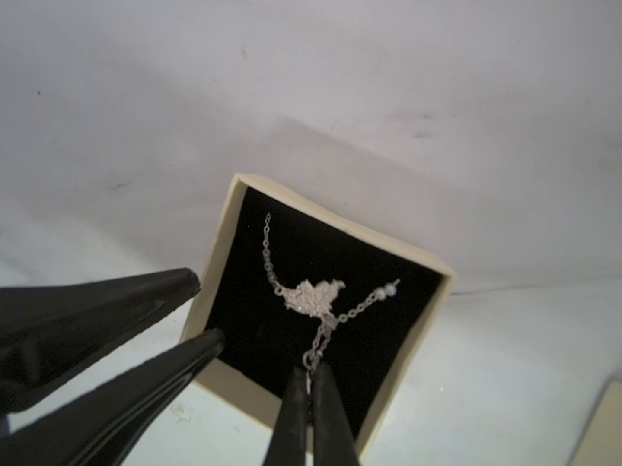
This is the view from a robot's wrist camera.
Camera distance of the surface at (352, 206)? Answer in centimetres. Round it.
I'd estimate 14 cm.
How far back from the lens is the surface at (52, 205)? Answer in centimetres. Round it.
Its depth is about 18 cm.
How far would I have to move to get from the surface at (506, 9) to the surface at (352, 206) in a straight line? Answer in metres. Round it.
0.10 m or so.
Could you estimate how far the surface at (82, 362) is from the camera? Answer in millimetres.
The depth is 96 mm.
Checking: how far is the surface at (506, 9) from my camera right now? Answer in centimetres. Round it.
Roughly 12 cm from the viewpoint.
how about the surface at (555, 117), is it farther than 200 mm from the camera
No.
